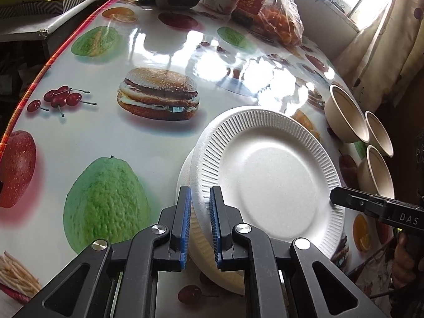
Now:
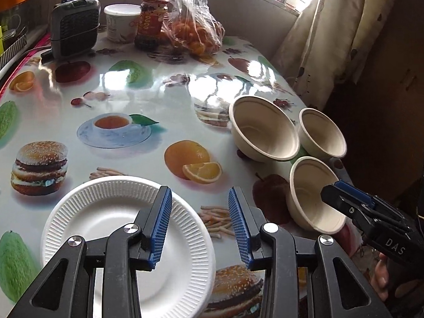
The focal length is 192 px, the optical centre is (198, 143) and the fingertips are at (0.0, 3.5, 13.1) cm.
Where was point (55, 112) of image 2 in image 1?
[162, 50]
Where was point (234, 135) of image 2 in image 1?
[329, 114]
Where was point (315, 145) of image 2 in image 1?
[376, 141]
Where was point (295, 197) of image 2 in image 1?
[371, 171]
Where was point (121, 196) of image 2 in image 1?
[278, 128]
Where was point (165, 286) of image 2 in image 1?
[312, 223]
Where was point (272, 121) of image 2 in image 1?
[349, 112]
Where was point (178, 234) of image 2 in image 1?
[319, 173]
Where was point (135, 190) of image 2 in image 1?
[289, 126]
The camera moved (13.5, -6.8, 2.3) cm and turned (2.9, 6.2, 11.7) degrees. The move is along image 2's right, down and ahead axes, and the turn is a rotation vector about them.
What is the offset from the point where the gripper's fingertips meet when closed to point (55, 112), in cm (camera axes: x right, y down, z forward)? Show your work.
In image 1: (162, 50)
Lens distortion: too large to triangulate
Estimated depth ≈ 24.3 cm
Right of the camera ≈ -22.9 cm
Down from the camera ≈ -5.0 cm
From the fingertips = (right, down, depth) − fingertips = (-22.9, -5.0, 24.3) − (0.0, 3.5, 13.1) = (-22.9, -8.5, 11.2) cm
Between the fingers? no
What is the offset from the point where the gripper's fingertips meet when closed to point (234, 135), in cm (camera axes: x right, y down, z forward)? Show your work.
In image 1: (329, 114)
Lens distortion: too large to triangulate
Estimated depth ≈ 27.3 cm
Right of the camera ≈ 5.3 cm
Down from the camera ≈ -1.0 cm
From the fingertips = (right, down, depth) − fingertips = (5.3, -1.0, 27.3) − (0.0, 3.5, 13.1) = (5.3, -4.5, 14.2) cm
Between the fingers? no
